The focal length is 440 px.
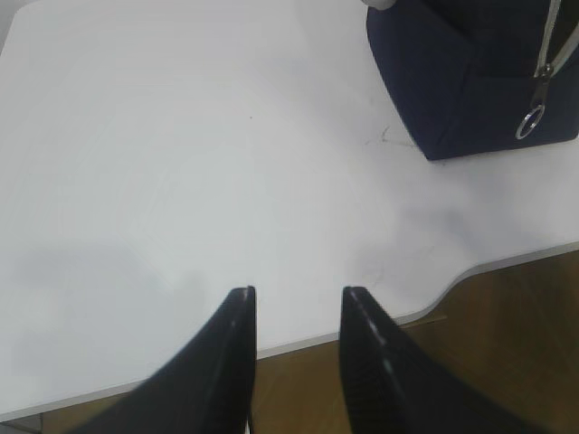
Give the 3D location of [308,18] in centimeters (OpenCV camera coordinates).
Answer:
(2.5, -23.5, 57.2)

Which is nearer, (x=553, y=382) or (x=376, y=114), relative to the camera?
(x=376, y=114)

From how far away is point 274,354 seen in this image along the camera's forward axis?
335 millimetres

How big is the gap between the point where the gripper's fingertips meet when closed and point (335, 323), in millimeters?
229

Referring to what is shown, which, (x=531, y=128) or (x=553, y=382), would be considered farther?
(x=553, y=382)

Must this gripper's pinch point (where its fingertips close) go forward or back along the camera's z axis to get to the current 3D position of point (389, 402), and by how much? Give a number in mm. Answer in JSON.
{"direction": "back", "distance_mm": 50}

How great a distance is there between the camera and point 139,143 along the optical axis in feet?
1.57

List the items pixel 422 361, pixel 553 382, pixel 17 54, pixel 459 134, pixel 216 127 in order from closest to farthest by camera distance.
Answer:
pixel 422 361 < pixel 459 134 < pixel 216 127 < pixel 17 54 < pixel 553 382

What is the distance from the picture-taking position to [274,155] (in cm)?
44.2

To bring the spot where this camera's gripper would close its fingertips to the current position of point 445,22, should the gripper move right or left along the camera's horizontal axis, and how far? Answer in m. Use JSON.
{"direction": "right", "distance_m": 0.110}

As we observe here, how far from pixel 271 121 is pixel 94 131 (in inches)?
7.85

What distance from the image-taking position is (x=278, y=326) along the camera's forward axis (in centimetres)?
34.1

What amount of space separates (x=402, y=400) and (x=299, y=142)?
1.280ft

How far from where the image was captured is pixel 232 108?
1.610 feet

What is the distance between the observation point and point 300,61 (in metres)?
0.52

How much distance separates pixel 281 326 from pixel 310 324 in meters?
0.02

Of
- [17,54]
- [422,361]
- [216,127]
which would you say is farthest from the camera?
[17,54]

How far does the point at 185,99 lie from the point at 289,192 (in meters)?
0.19

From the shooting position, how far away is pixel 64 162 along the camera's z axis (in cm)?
47.5

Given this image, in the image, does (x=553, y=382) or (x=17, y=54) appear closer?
(x=17, y=54)

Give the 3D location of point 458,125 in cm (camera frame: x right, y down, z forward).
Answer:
(13.7, -6.3, 36.3)

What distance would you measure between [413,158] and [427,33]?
0.371 feet

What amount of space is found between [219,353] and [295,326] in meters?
0.27

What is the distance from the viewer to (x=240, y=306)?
0.336ft

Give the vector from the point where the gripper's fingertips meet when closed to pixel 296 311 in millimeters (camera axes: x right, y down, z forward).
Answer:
(3, 53, 226)

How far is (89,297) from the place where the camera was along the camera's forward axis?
0.38 m

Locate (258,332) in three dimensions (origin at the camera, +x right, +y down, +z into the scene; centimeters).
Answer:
(-2.4, 10.0, 34.2)
